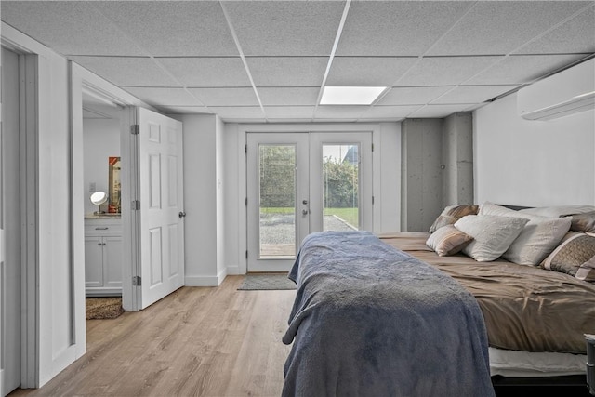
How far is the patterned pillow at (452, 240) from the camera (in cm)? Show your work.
Edge pixels: (434, 230), (461, 250)
True size ~ 24.4 cm
Apparent size = sqrt((461 - 434)**2 + (250 - 230)**2) = 34 px
Focal length ~ 370 px
Depth = focal length * true size / apparent size = 370 * 24.4 / 34 = 265.5 cm
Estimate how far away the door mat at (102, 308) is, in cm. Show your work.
Edge pixels: (85, 310), (123, 309)
True size ~ 38.3 cm
Apparent size = sqrt((123 - 85)**2 + (310 - 309)**2) = 38 px
Depth = focal length * true size / apparent size = 370 * 38.3 / 38 = 372.9 cm
